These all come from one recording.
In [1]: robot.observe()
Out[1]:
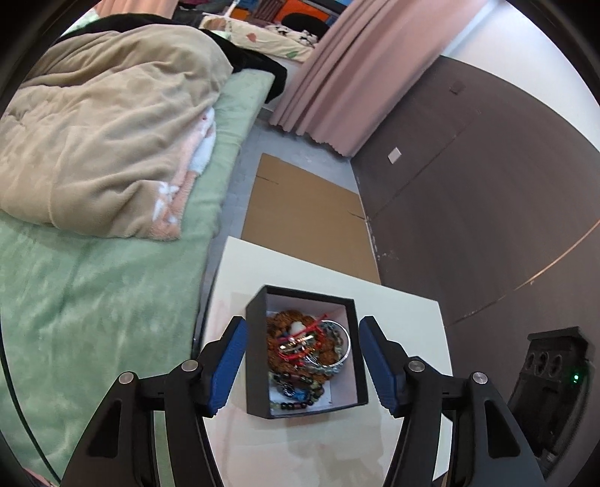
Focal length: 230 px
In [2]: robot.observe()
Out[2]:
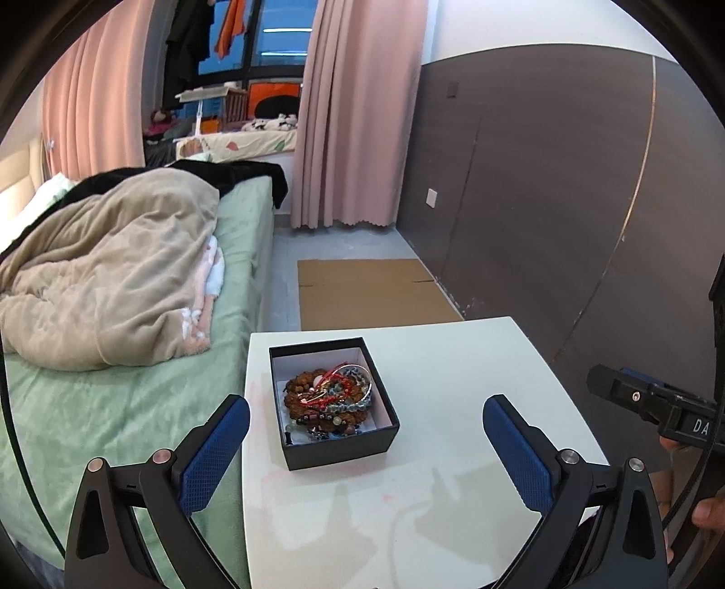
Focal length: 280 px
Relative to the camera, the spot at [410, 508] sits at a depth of 21.7 cm.
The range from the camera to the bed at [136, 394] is 25.6 cm.
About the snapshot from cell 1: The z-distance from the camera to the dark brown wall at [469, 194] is 72.4 cm.
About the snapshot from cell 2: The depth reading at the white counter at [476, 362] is 37.7 cm.
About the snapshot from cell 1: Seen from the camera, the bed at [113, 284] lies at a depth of 17.7 cm.
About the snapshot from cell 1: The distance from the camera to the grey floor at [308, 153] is 145.1 cm.
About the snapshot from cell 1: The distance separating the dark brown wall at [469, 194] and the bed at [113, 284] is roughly 106.7 cm.
